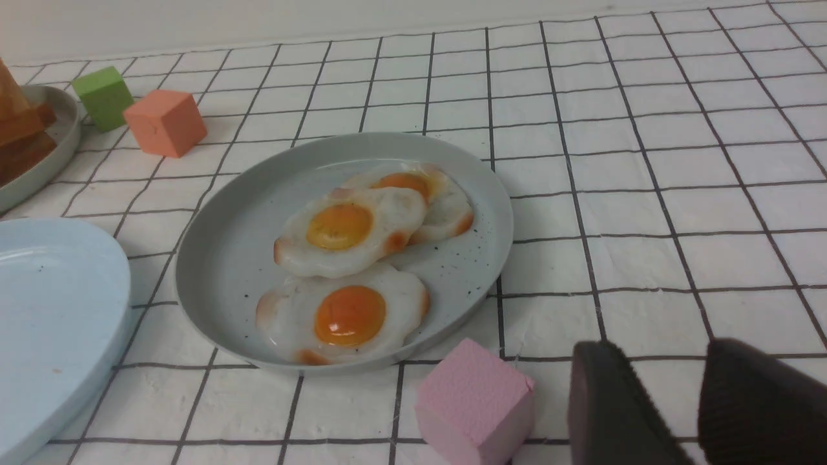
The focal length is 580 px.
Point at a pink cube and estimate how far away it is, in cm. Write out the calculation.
Pixel: (475, 401)
Opposite edges: (426, 378), (522, 442)
Size in the image = √((522 − 426)² + (442 − 378)²) = 115 px
Actual size ≈ 4.7 cm
Distance from the camera = focal length × actual size / size in the image = 580 × 4.7 / 115 = 23.7 cm
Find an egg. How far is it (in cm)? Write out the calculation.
Pixel: (343, 229)
Opposite edges: (280, 265), (419, 193)
Size in the image = √((419 − 280)² + (265 − 193)²) = 157 px
Actual size ≈ 8.8 cm
Distance from the camera = focal length × actual size / size in the image = 580 × 8.8 / 157 = 32.5 cm
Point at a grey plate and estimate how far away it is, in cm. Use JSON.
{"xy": [220, 258], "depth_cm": 34.3}
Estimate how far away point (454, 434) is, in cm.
21.9
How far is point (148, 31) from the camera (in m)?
0.568
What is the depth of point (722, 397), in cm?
10.5
